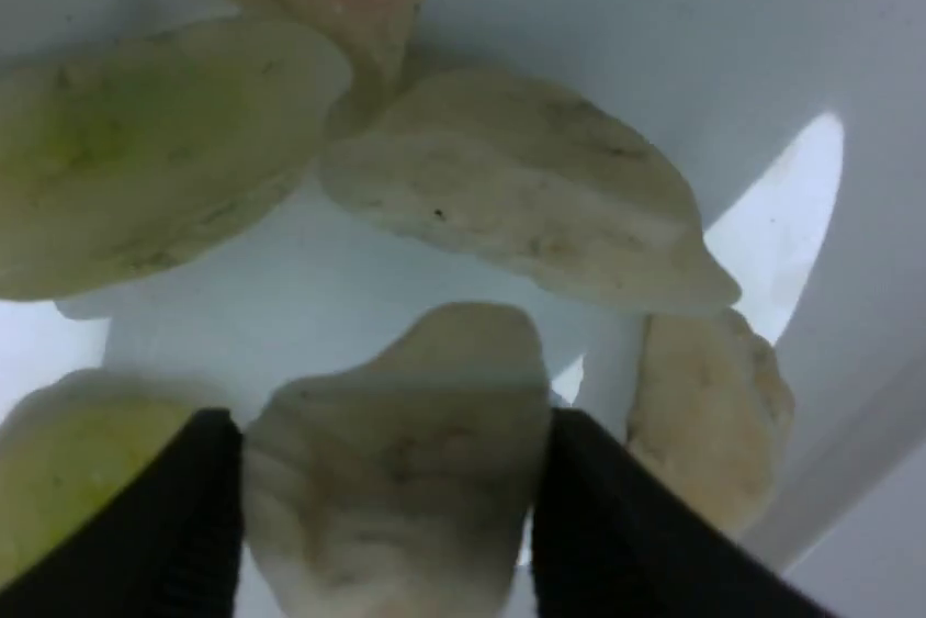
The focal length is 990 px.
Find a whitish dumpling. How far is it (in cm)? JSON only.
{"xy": [395, 446], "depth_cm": 10.3}
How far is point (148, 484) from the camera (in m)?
0.094
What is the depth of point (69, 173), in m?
0.127
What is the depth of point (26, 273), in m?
0.125
